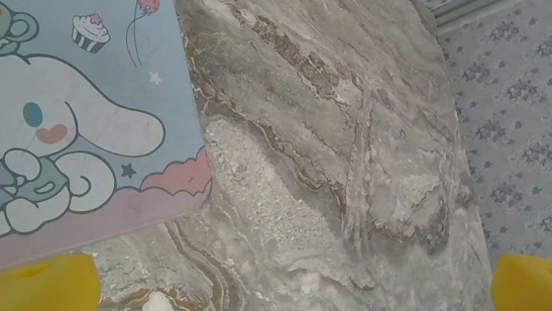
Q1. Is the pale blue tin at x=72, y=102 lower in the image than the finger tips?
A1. No.

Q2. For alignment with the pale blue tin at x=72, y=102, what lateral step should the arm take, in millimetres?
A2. Roughly 78 millimetres to the left for the pale blue tin at x=72, y=102.

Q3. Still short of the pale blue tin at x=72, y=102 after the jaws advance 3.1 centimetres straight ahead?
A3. Yes

